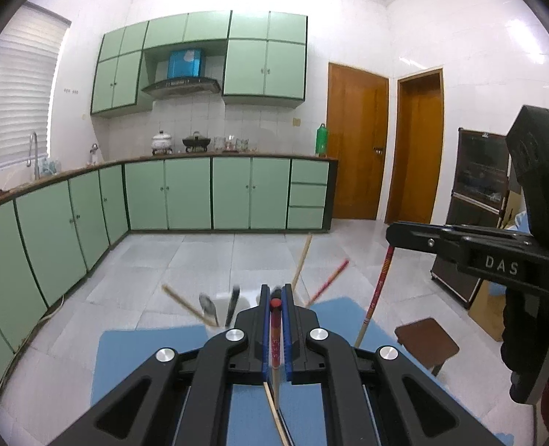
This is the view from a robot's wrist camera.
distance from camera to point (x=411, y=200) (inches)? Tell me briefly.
The z-distance from the camera to point (x=411, y=200) is 91.5 in.
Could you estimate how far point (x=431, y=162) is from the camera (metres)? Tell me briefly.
The camera sees point (x=431, y=162) at a depth of 1.921 m.
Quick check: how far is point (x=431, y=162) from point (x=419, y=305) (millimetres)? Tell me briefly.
The estimated distance from point (x=419, y=305) to point (x=431, y=162) is 1586 mm.
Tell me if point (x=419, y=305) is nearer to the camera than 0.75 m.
No
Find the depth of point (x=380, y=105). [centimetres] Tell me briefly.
Point (x=380, y=105) is at a depth of 234.6 cm.
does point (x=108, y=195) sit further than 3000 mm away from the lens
No
